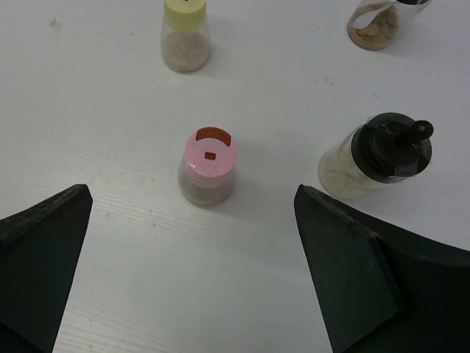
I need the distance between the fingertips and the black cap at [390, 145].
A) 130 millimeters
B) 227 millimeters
B)
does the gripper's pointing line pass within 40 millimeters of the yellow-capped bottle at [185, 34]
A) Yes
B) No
B)
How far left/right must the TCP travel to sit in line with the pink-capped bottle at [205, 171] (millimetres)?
13 millimeters to the right
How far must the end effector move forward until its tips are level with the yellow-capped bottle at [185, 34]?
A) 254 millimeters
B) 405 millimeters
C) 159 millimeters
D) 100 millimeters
A)
